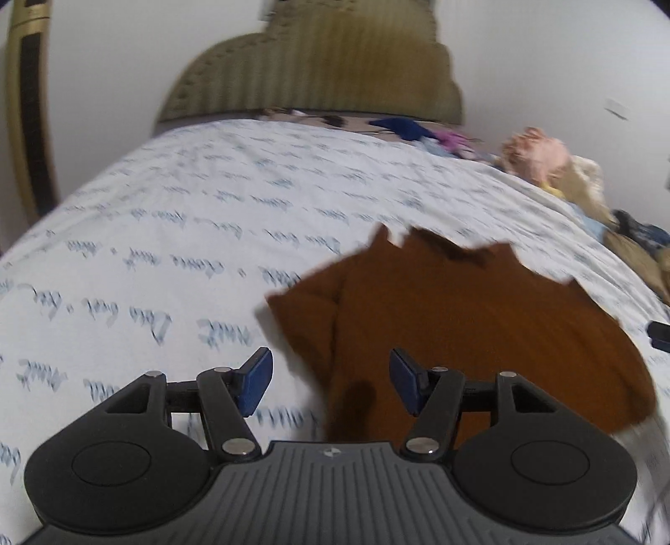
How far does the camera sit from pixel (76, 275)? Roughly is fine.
Estimated at 20 centimeters.
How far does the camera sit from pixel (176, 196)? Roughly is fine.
Estimated at 32 centimeters.
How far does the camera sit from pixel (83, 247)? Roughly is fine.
Estimated at 22 centimeters.
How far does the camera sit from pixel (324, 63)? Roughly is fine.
Estimated at 111 centimeters.
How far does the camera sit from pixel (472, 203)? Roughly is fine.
Estimated at 54 centimeters.
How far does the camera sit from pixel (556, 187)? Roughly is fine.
Estimated at 90 centimeters.
